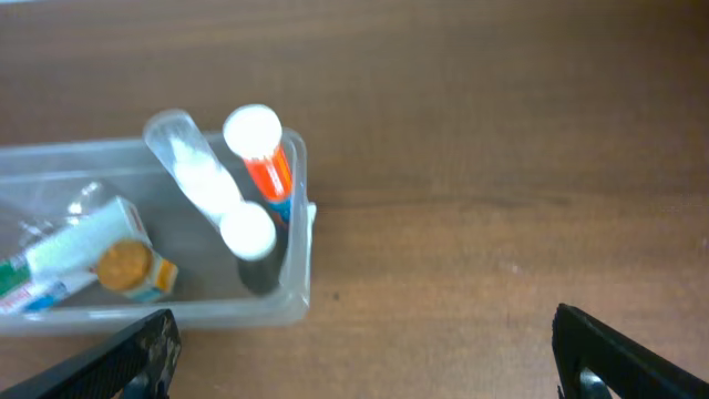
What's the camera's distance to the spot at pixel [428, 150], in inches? 14.6
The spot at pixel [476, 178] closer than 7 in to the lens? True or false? False.
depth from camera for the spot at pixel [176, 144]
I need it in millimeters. 215
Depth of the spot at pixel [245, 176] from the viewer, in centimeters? 30.4
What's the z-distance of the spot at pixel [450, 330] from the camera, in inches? 11.3
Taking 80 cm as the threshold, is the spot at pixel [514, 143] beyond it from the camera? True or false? False.
